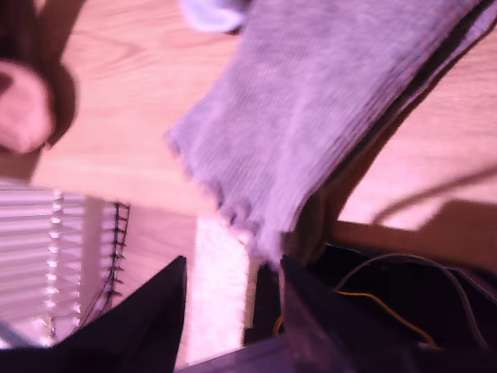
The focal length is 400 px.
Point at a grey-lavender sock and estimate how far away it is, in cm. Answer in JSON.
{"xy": [335, 48], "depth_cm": 15.9}
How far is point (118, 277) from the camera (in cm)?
151.5
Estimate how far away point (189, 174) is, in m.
0.214
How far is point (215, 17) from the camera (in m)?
0.185
